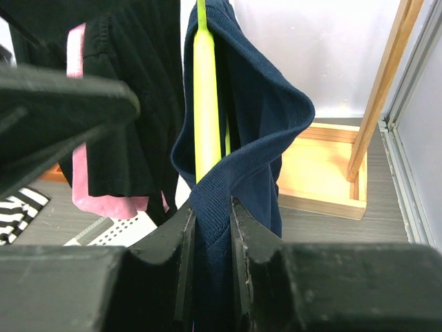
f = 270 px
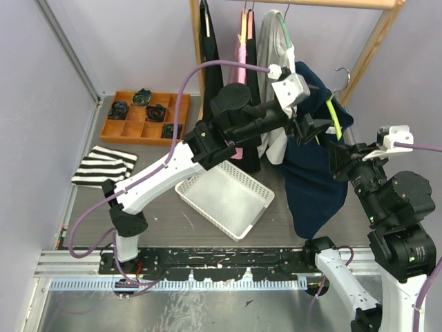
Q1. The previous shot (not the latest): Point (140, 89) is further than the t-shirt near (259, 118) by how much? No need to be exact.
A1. It's 0.16 metres farther away.

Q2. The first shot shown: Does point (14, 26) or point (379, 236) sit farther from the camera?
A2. It's point (379, 236).

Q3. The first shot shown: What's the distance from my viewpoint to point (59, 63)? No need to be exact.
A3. About 0.37 metres.

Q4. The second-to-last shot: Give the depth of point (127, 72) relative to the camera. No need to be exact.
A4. I'd estimate 0.33 metres.

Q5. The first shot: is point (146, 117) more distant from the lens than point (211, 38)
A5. yes

